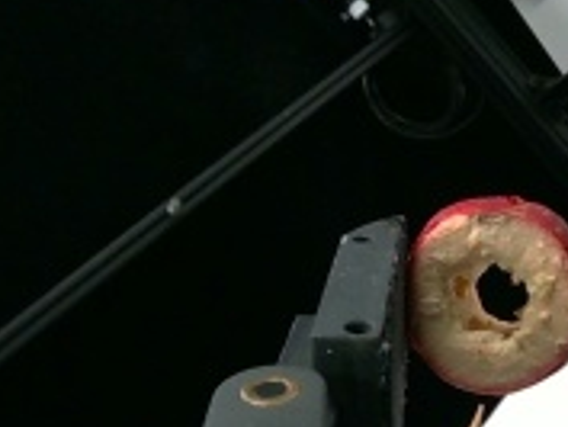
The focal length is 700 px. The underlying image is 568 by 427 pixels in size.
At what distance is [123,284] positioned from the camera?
1300 millimetres

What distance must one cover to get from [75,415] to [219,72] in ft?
2.258

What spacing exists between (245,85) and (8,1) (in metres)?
0.428

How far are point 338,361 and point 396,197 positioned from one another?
145.3cm

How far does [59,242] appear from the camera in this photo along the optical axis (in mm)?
1306

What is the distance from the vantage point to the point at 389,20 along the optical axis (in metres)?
1.569

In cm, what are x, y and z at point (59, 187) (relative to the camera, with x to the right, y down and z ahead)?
(-37.7, -4.3, 132.6)

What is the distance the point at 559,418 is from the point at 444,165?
3.795 ft

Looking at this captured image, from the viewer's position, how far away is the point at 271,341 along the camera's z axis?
4.452ft

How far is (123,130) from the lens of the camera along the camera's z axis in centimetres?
138.0

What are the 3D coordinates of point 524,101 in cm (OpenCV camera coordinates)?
(52.6, -24.9, 146.6)

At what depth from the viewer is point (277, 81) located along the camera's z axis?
1.489 metres

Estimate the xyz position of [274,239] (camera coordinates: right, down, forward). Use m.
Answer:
(-0.012, 0.051, 1.404)

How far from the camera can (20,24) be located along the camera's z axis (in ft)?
4.499

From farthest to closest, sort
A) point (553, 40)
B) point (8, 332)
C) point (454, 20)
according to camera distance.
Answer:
1. point (553, 40)
2. point (454, 20)
3. point (8, 332)

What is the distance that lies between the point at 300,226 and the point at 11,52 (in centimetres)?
58.9

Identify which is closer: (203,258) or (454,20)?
(203,258)

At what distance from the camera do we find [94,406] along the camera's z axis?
1.249 meters

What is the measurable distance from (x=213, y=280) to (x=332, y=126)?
1.357 feet

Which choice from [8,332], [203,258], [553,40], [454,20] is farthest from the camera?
[553,40]

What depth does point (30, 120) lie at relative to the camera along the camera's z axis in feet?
4.396

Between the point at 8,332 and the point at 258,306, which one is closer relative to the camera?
the point at 8,332

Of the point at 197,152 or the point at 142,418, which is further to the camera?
the point at 197,152
